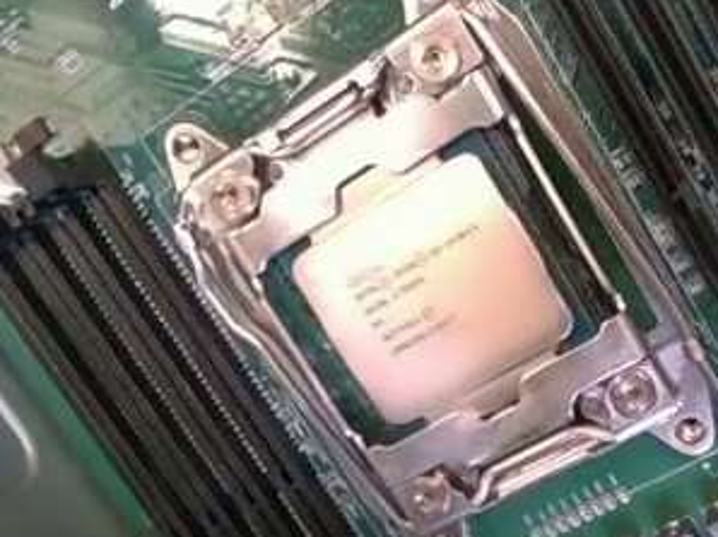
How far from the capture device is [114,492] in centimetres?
21.5

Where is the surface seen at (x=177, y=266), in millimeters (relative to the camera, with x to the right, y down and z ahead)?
(-36, 0, 199)

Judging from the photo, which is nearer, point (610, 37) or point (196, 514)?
point (610, 37)

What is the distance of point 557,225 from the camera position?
169 millimetres

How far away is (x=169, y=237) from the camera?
0.651 feet

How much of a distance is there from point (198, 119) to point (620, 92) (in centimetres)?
8.0

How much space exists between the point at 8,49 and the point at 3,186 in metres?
0.031

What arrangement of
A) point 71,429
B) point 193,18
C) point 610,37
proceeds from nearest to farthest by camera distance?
point 610,37, point 193,18, point 71,429

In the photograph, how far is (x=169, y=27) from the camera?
190 mm

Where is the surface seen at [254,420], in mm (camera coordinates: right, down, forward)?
(-21, 31, 198)

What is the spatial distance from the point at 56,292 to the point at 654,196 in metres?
0.121

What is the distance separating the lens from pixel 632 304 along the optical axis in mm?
169

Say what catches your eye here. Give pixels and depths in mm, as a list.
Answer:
- cpu (437,297): 176 mm

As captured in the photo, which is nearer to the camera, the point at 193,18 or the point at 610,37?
the point at 610,37

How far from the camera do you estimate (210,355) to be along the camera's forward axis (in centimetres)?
19.7

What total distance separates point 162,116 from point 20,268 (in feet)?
0.143

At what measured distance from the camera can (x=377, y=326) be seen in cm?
18.0

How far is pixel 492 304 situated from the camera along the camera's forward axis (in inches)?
6.80
